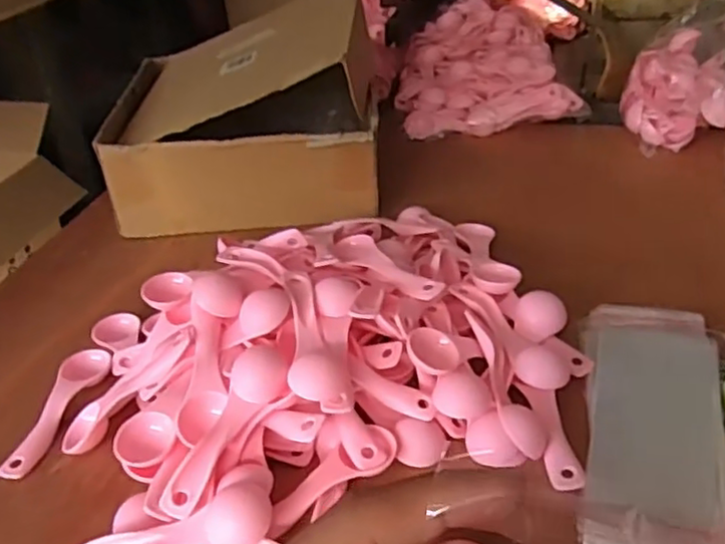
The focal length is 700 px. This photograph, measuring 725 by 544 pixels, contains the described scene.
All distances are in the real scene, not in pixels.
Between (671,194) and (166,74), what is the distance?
601mm

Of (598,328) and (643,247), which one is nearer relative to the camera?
(598,328)

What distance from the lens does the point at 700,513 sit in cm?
38.7

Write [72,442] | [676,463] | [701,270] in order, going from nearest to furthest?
1. [676,463]
2. [72,442]
3. [701,270]

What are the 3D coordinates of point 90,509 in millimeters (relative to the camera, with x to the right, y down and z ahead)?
(-173, 151, 440)

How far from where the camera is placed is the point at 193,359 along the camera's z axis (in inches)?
18.00

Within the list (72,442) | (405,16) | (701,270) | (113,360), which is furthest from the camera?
(405,16)

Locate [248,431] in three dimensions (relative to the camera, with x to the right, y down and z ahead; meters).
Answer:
(-0.071, 0.099, 0.432)

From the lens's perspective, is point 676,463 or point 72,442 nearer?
point 676,463

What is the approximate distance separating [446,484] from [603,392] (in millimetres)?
332

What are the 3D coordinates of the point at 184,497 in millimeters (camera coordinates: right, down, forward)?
(-103, 129, 398)

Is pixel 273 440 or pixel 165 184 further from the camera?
pixel 165 184

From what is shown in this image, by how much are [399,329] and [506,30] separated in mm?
707

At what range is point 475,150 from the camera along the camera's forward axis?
0.870 meters

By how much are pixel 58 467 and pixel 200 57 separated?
571 mm

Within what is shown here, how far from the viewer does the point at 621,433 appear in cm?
43.7

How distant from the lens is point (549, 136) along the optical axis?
2.827ft

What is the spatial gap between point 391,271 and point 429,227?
0.132m

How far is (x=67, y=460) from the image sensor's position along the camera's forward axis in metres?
0.475

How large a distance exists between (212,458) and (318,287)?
139mm

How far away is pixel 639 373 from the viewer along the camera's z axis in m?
0.481

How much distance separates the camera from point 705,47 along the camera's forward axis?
882 millimetres

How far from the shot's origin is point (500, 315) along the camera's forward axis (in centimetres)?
51.3
